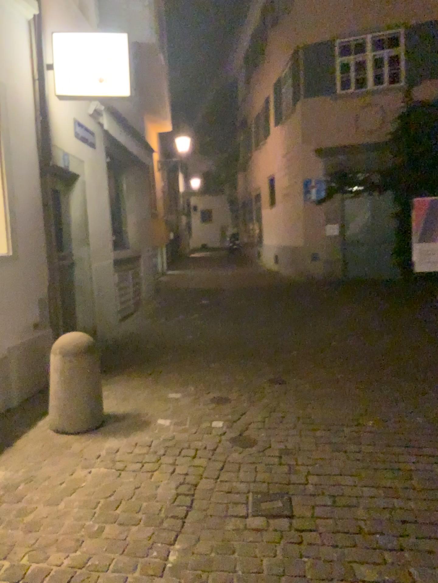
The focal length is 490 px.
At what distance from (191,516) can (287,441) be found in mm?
1071

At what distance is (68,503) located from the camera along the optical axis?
260 centimetres

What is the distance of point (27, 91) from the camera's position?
13.6ft

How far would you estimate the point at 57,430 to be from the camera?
3471 mm

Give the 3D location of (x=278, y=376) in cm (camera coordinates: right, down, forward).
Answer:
(59, 89, 480)

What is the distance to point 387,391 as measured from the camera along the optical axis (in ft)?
14.1

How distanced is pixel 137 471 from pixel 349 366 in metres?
2.76

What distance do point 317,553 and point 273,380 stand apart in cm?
249

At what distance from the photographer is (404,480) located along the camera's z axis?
2.85 meters

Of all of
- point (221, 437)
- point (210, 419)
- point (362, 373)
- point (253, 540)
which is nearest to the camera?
point (253, 540)

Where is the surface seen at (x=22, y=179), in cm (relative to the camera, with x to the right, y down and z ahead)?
(-164, -89, 412)

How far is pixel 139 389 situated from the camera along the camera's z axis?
4438 millimetres

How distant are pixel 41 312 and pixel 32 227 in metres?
0.76

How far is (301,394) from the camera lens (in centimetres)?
431

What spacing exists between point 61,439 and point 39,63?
10.8ft

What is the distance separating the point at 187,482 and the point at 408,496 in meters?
1.23

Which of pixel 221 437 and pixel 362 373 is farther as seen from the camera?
pixel 362 373

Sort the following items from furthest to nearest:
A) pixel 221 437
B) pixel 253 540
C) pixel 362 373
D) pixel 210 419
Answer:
1. pixel 362 373
2. pixel 210 419
3. pixel 221 437
4. pixel 253 540

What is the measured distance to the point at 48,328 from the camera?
15.2ft

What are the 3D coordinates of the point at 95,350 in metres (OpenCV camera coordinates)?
(-0.90, 0.49, 3.63)

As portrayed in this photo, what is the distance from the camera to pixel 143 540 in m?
2.31

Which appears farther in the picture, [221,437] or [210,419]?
[210,419]
